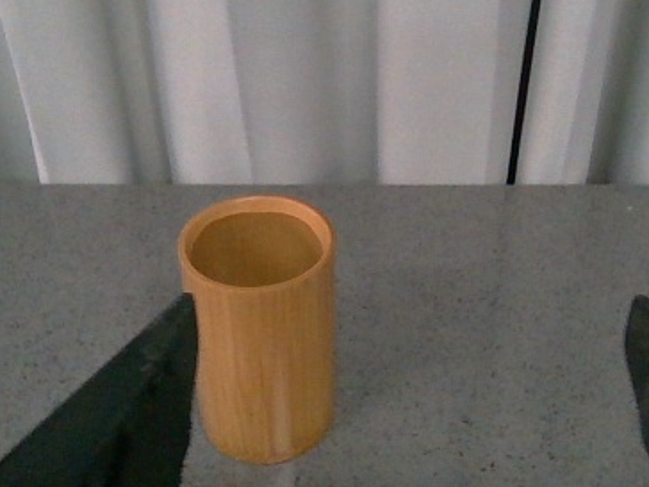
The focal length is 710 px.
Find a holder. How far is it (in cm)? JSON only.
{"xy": [261, 327], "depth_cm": 33.8}
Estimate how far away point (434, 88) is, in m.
0.62
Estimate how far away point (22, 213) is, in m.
0.63
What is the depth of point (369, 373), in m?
0.46
